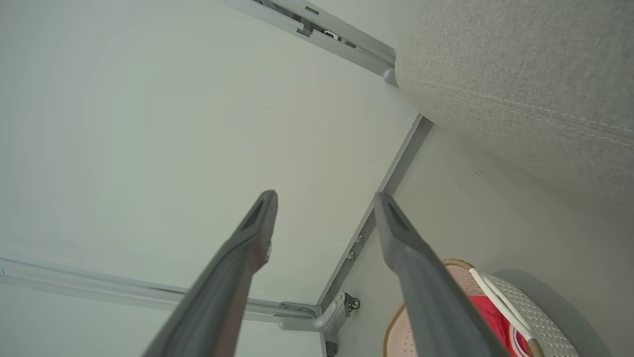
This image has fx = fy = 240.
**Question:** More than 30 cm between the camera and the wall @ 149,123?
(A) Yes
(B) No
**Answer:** (A) Yes

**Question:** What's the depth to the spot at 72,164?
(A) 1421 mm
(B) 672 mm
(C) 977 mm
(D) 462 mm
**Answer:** (B) 672 mm

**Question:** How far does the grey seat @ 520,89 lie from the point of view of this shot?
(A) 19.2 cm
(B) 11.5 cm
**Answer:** (A) 19.2 cm

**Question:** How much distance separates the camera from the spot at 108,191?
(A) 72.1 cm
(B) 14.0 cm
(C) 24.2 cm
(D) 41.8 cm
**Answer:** (A) 72.1 cm

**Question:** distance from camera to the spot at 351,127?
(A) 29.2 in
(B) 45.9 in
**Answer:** (A) 29.2 in

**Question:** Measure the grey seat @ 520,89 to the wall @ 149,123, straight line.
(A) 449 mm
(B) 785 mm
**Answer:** (B) 785 mm

